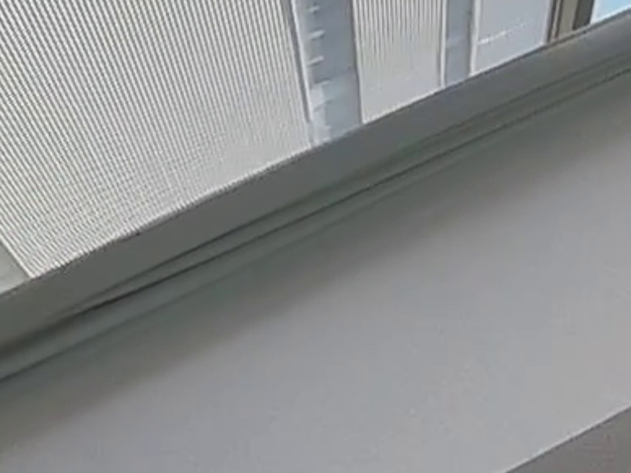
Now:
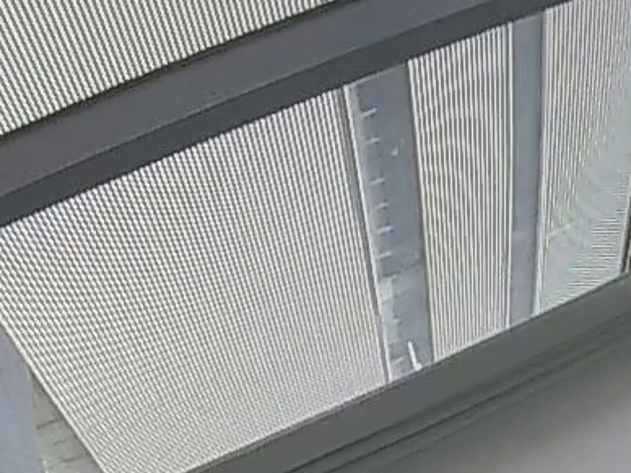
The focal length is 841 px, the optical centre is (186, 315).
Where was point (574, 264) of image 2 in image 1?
[501, 40]
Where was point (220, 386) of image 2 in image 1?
[123, 158]
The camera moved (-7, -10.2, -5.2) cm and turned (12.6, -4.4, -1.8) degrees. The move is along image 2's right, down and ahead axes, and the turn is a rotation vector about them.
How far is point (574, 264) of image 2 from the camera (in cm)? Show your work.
Match in image 1: (501, 40)
Lens distortion: too large to triangulate
Estimated depth ≈ 214.5 cm
